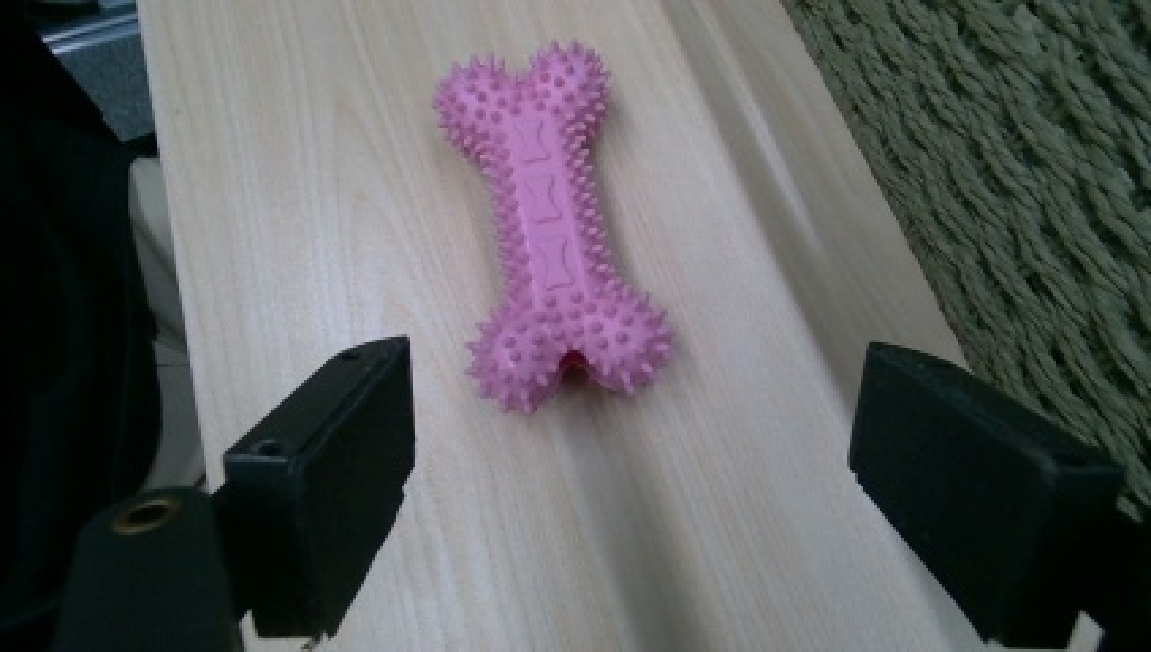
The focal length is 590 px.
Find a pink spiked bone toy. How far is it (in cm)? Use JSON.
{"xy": [574, 319], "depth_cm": 16.2}
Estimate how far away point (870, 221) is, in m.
0.197
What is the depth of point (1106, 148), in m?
0.122
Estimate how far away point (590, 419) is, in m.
0.183
